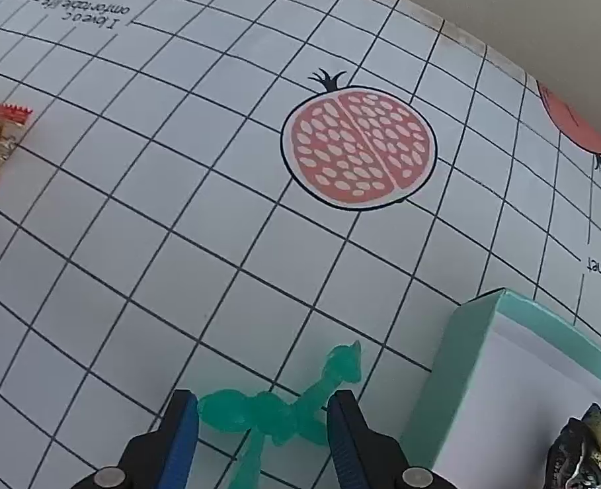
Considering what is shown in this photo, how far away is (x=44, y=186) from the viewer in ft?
0.460

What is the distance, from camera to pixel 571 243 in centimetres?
17.3

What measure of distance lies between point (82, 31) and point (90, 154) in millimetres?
86

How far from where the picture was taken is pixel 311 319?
139 mm

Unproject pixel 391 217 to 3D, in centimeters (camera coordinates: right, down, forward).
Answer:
(3.6, -1.1, 15.8)

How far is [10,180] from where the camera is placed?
0.455 ft

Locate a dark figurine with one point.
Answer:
(581, 450)

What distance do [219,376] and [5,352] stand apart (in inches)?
3.23

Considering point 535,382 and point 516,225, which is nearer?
point 535,382

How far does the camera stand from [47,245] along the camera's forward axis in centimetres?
13.3

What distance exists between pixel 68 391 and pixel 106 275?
0.044 meters

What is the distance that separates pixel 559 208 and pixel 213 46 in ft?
0.614

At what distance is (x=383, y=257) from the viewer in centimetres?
15.2

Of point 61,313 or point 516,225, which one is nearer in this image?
point 61,313

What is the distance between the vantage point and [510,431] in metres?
0.132

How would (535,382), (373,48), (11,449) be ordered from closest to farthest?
1. (11,449)
2. (535,382)
3. (373,48)

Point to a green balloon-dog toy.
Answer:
[270, 416]

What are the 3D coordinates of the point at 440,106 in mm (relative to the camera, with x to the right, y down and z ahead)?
(69, -69, 184)

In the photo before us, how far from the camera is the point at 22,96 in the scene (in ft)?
0.504

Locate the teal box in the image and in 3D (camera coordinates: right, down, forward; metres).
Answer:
(463, 357), at (0.053, 0.035, 0.120)
